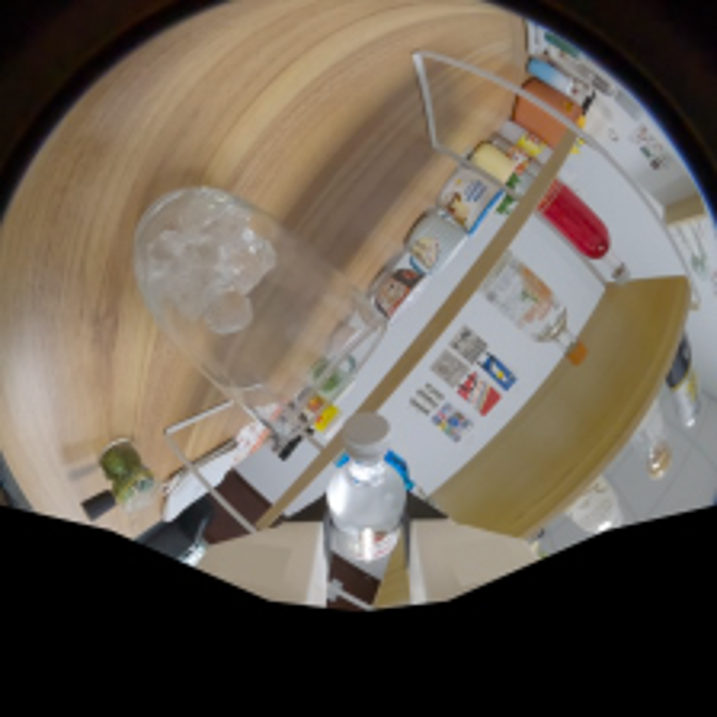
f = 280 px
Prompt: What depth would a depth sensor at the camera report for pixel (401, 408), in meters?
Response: 2.09

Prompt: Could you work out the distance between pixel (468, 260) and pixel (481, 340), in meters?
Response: 0.57

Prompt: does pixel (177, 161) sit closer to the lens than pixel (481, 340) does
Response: Yes

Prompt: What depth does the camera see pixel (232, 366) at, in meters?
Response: 0.08

